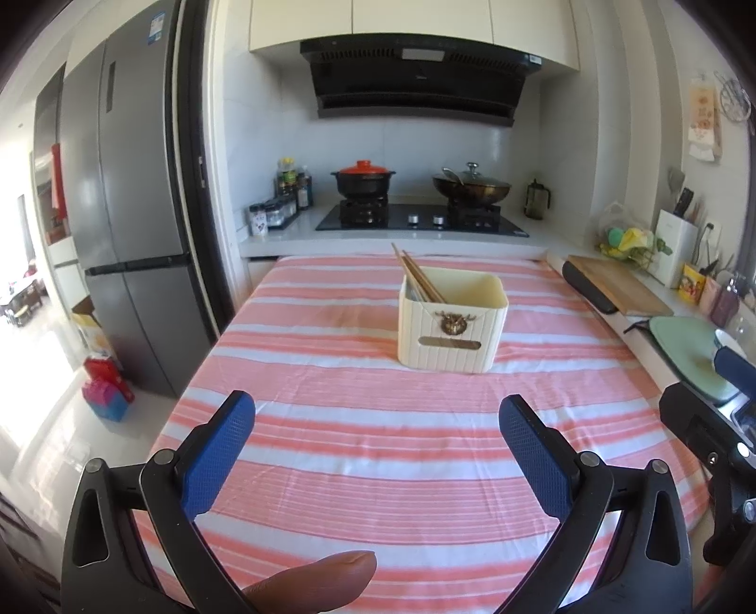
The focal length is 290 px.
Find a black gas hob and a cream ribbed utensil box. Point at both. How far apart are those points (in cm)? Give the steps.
Black gas hob: at (376, 214), depth ≈ 105.2 cm
Cream ribbed utensil box: at (455, 335), depth ≈ 41.7 cm
Offset in the image plane ≈ 41.8 cm
Depth offset = 105.2 − 41.7 = 63.5 cm
Distance = √(offset in the image plane² + depth offset²) = √(41.8² + 63.5²) = 76.0 cm
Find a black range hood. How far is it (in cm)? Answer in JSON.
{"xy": [360, 73], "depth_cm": 87.8}
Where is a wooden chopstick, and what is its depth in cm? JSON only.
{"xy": [434, 295], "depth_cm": 48.3}
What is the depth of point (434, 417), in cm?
38.1
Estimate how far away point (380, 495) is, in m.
0.28
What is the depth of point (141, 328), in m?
1.03
